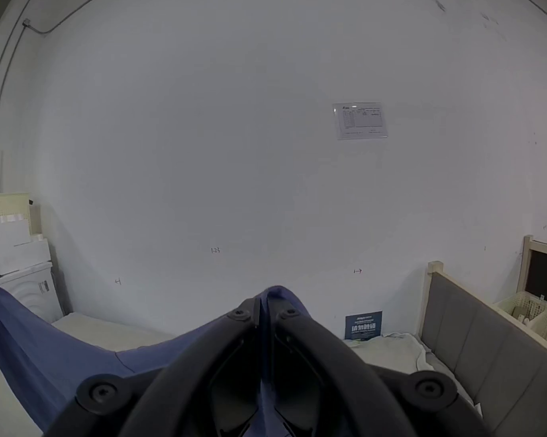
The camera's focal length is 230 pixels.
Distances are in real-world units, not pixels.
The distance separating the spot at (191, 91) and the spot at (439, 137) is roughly 1.18 m.
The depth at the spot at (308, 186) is 0.90 m.
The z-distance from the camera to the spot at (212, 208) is 0.96 m.
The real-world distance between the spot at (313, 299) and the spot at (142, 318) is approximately 0.94 m.
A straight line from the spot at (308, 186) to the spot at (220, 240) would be 0.44 m long.
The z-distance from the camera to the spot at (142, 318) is 1.07 m.
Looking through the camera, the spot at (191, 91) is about 0.91 m away.
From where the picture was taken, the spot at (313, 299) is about 0.95 m away.
